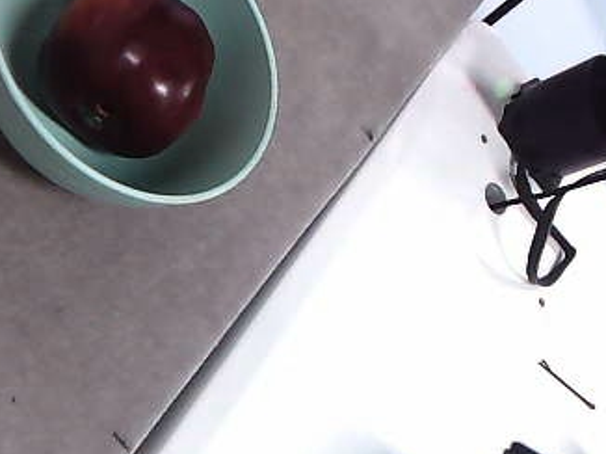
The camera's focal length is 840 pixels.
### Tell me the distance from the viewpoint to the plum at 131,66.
30.7 centimeters

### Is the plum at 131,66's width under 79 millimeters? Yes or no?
yes

